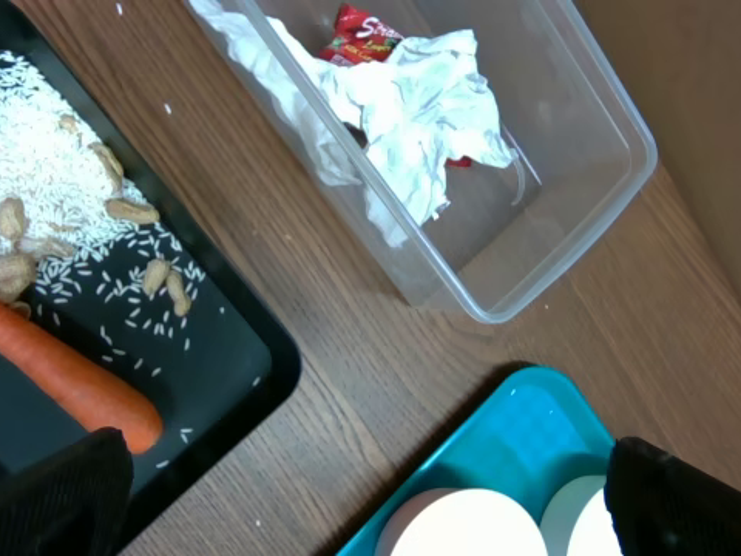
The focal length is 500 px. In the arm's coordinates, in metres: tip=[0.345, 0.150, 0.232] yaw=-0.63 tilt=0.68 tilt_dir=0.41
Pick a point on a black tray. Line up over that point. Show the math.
Black tray: at (216, 371)
Where the gripper would land: (226, 373)
Offset right in the picture ≈ -0.006 m
Offset up in the picture ≈ 0.002 m
Picture right, in the arm's axes = (cos(yaw), sin(yaw)) = (cos(-0.63), sin(-0.63)) = (0.808, -0.589)
Picture up, in the arm's axes = (-sin(yaw), cos(yaw)) = (0.589, 0.808)
Move = offset right * picture right + offset up * picture up = -0.006 * (0.808, -0.589) + 0.002 * (0.589, 0.808) = (-0.004, 0.005) m
New position = tip + move = (0.345, 0.150) + (-0.004, 0.005) = (0.341, 0.155) m
Length of the move = sqrt((-0.004)^2 + 0.005^2) = 0.006 m
Lined up before moving (within 0.02 m)? 0.006 < 0.02, so yes
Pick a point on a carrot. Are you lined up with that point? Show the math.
Carrot: at (45, 379)
Where the gripper would land: (226, 373)
Offset right in the picture ≈ -0.094 m
Offset up in the picture ≈ 0.000 m
Picture right, in the arm's axes = (cos(yaw), sin(yaw)) = (cos(-0.63), sin(-0.63)) = (0.808, -0.589)
Picture up, in the arm's axes = (-sin(yaw), cos(yaw)) = (0.589, 0.808)
Move = offset right * picture right + offset up * picture up = -0.094 * (0.808, -0.589) + 0.000 * (0.589, 0.808) = (-0.076, 0.055) m
New position = tip + move = (0.345, 0.150) + (-0.076, 0.055) = (0.269, 0.205) m
Length of the move = sqrt((-0.076)^2 + 0.055^2) = 0.094 m
Lined up (within 0.02 m)? 0.094 >= 0.02, so no
